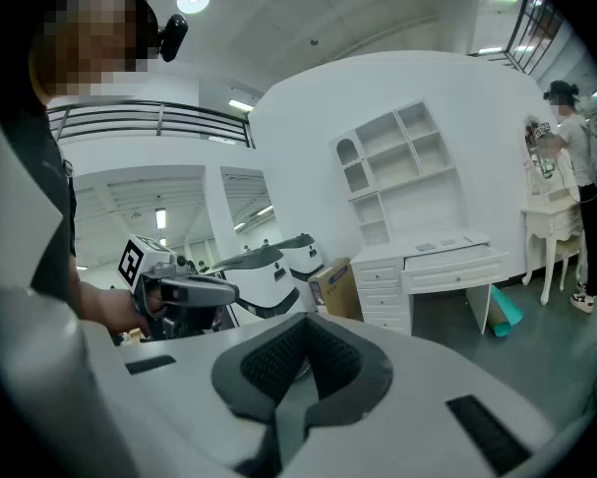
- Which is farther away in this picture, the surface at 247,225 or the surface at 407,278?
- the surface at 247,225
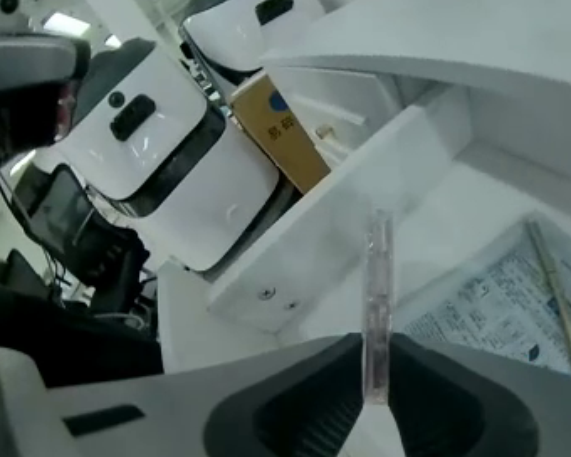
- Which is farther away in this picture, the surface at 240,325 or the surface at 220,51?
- the surface at 220,51
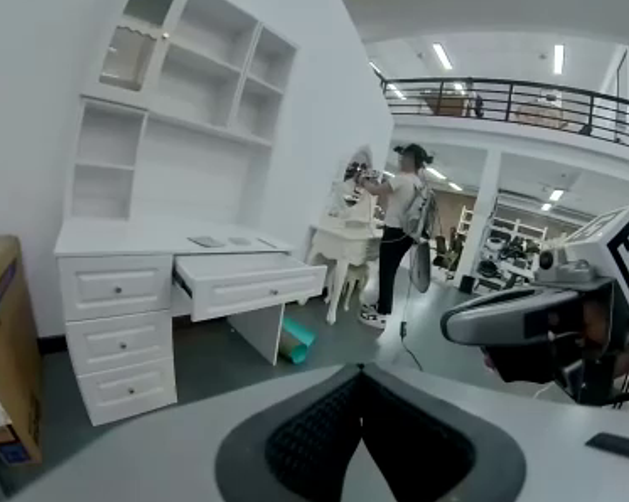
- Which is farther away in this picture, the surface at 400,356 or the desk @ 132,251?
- the surface at 400,356
